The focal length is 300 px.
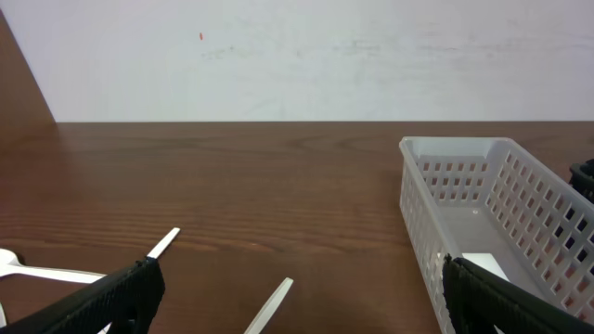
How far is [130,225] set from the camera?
36.5 cm

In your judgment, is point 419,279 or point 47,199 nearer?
point 419,279

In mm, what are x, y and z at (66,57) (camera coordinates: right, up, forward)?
(-458, 216, 585)

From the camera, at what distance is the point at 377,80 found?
0.570 m

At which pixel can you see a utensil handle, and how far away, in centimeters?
[269,304], 27.2 centimeters

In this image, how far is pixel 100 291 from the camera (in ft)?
0.227

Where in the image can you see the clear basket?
(501,209)

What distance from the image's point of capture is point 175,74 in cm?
59.0

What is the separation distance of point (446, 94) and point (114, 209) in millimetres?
592

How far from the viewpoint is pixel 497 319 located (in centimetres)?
7.0

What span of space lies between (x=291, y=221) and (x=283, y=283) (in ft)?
0.292

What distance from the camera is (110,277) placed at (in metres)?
0.075

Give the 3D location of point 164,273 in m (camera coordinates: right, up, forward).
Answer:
(-0.136, -0.107, 0.304)

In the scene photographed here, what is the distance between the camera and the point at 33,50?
0.581m

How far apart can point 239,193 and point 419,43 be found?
0.406 meters

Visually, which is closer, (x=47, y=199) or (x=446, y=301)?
(x=446, y=301)

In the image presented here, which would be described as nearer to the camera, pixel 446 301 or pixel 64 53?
pixel 446 301

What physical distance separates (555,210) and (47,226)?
0.551 m

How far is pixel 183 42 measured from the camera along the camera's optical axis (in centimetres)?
55.8
